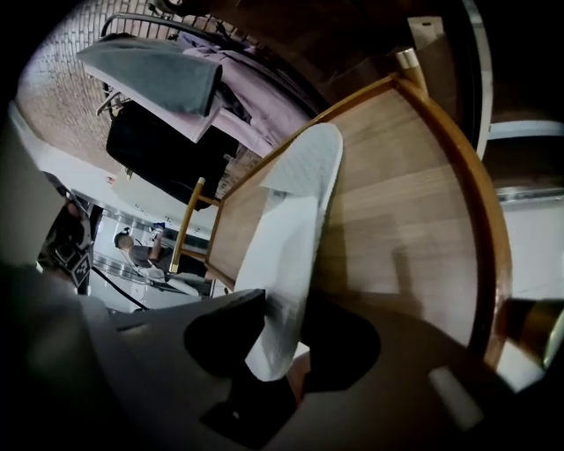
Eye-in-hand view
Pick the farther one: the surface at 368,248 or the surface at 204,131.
The surface at 204,131
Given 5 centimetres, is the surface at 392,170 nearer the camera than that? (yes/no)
No
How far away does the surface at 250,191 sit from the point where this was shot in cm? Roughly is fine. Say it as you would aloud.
Thirty-three centimetres
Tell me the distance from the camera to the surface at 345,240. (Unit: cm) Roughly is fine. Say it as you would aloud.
Eleven centimetres
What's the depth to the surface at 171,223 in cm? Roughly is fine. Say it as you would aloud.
One hundred fifty-one centimetres
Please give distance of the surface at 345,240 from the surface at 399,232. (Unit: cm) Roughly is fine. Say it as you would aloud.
Four centimetres
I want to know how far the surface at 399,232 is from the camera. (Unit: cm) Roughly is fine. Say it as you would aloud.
Eight centimetres
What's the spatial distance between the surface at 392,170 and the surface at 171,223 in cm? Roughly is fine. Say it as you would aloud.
Two hundred seventeen centimetres
